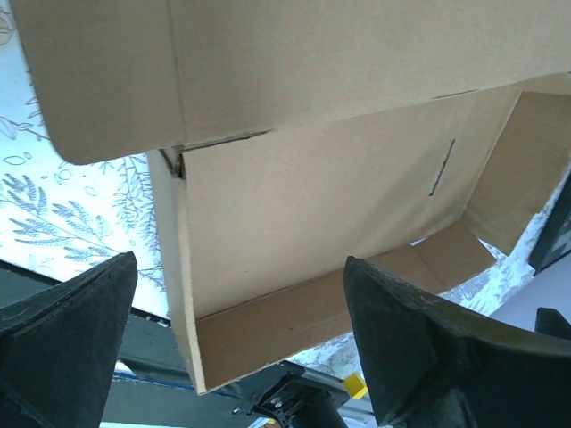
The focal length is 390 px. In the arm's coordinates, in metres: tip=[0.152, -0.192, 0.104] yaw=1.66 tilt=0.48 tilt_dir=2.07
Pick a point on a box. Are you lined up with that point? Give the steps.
Box: pixel (162, 73)
Spot straight below the gripper: (166, 154)
Gap right in the image: about -0.010 m
Gap up in the image: about 0.063 m
Image right, in the arm's axes = (cos(yaw), sin(yaw)) = (cos(1.66), sin(1.66)) = (-0.089, 0.996)
Image up, in the arm's axes = (-sin(yaw), cos(yaw)) = (-0.996, -0.089)
Move = gap right * image right + gap up * image up = -0.010 * (-0.089, 0.996) + 0.063 * (-0.996, -0.089) = (-0.062, -0.016) m
New position = tip + move = (0.152, -0.192) + (-0.062, -0.016) = (0.090, -0.208) m
Distance to move = sqrt((-0.062)^2 + (-0.016)^2) = 0.064 m
Lined up (within 0.02 m)? 0.064 >= 0.02, so no
